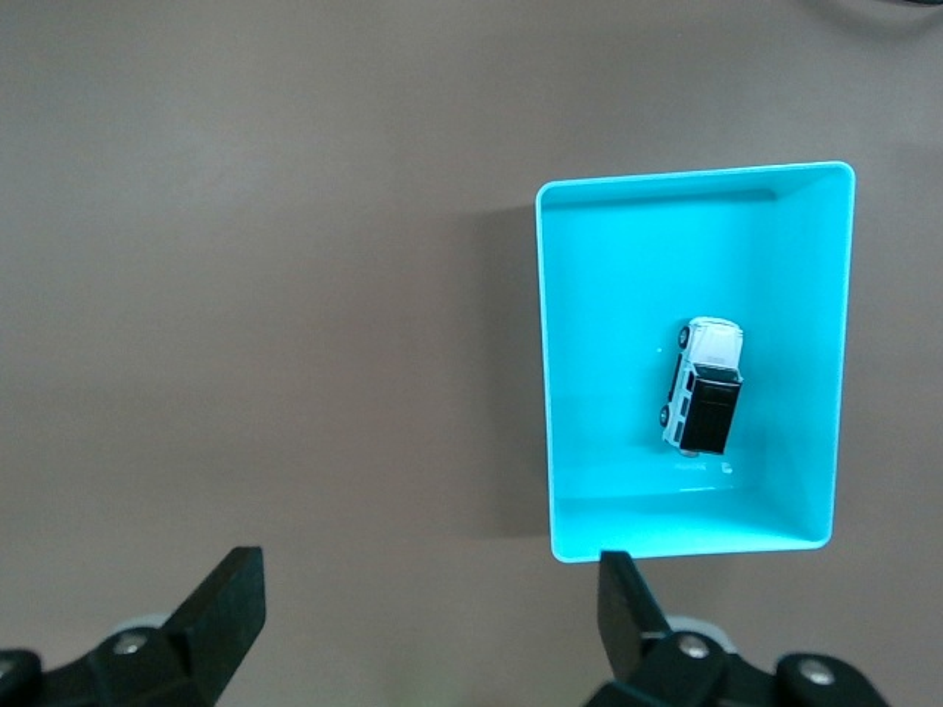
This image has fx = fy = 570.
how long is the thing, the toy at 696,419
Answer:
0.13 metres
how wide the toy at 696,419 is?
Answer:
0.06 metres
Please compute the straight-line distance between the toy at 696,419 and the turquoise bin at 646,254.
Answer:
0.16 metres
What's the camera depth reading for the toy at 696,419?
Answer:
0.52 metres
